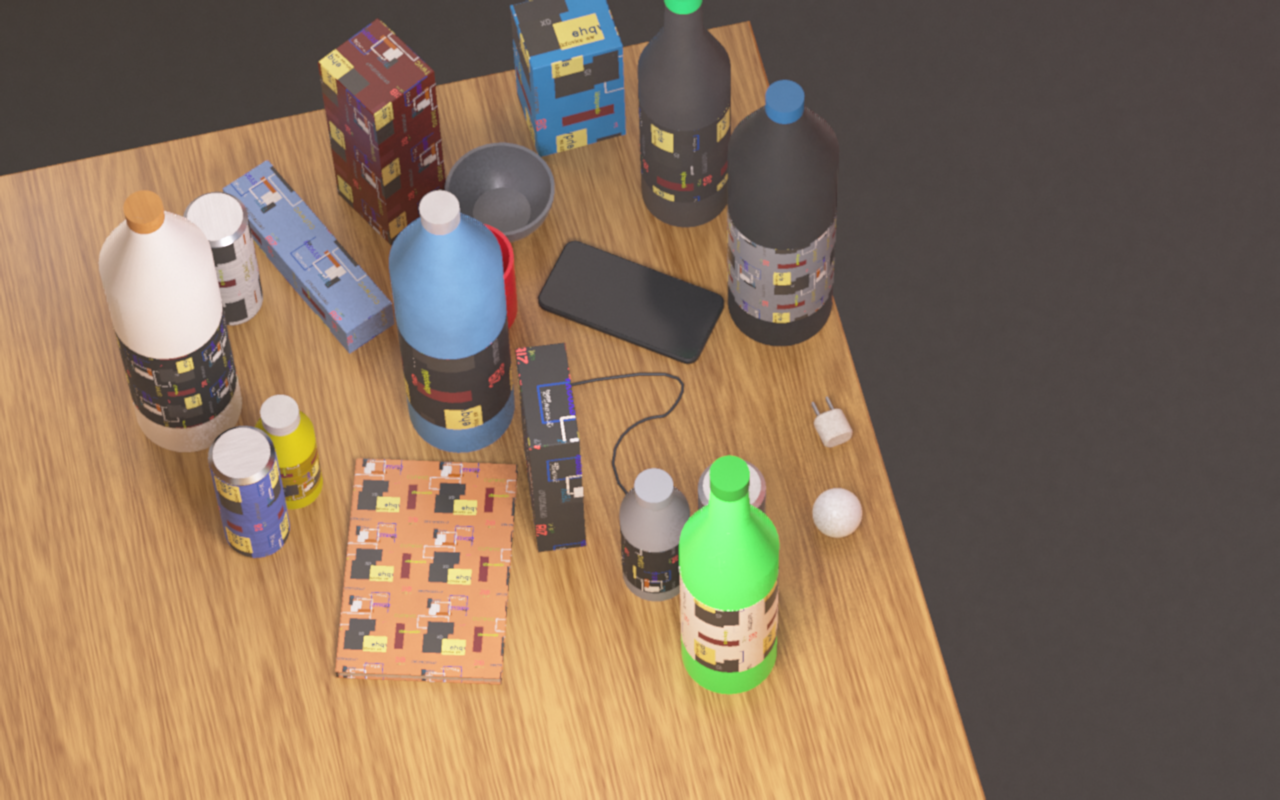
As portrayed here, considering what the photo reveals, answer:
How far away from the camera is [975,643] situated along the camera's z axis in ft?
14.099

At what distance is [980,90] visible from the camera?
182.24 inches

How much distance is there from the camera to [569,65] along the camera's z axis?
11.302 feet

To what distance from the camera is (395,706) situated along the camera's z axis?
3.303 metres

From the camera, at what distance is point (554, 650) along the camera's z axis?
332.5 centimetres

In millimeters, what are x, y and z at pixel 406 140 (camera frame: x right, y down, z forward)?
(-191, -212, 3403)

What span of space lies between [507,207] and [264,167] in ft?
0.682

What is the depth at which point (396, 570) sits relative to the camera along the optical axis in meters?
3.349

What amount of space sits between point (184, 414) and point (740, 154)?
50.3 cm

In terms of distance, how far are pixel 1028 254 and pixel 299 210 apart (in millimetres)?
1254

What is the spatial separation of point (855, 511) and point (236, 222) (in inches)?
21.74

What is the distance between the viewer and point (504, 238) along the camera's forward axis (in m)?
3.419

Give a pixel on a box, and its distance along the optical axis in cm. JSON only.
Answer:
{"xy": [382, 128], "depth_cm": 336.0}

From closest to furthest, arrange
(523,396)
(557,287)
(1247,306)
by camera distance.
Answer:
(523,396), (557,287), (1247,306)

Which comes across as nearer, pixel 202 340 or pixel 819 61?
pixel 202 340

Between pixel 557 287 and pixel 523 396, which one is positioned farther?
pixel 557 287

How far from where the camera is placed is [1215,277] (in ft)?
14.784

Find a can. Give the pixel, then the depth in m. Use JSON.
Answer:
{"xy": [249, 491], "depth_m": 3.266}

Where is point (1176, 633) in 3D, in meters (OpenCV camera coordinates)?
(0.554, 0.241, 4.299)
